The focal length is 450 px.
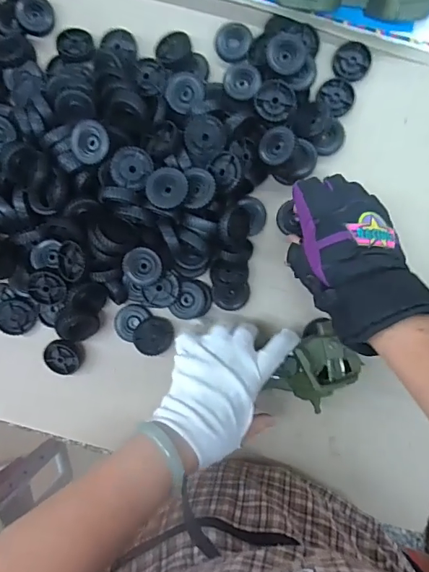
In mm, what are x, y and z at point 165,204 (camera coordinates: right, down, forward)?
(-51, -84, 455)

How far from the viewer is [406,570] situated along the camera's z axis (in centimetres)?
39.4

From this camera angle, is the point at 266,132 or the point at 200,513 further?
the point at 266,132

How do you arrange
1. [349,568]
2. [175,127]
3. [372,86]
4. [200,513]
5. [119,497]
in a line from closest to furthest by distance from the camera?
[349,568], [119,497], [200,513], [175,127], [372,86]

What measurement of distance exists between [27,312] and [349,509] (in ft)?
1.372

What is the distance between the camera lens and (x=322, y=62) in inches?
20.59

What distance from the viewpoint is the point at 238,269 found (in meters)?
0.501

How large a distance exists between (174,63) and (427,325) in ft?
1.293

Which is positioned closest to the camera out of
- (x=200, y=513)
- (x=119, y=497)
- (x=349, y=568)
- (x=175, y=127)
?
(x=349, y=568)

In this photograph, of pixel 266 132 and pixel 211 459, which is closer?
pixel 211 459

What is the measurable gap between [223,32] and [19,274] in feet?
1.204

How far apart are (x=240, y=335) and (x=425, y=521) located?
315mm

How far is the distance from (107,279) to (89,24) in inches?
12.26

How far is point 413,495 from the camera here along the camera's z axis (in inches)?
20.41

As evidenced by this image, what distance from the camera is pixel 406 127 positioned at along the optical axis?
20.42 inches

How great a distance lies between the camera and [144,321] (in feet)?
1.698

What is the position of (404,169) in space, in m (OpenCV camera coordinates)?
(0.222, -0.136, 0.519)

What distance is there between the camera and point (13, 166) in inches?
18.92

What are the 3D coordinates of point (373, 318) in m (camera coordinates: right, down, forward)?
(0.134, 0.028, 0.376)

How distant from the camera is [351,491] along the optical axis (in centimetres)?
52.9

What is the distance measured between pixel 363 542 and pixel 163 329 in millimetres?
289

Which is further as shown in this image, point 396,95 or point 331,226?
point 396,95

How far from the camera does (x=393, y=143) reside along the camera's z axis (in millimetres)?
520
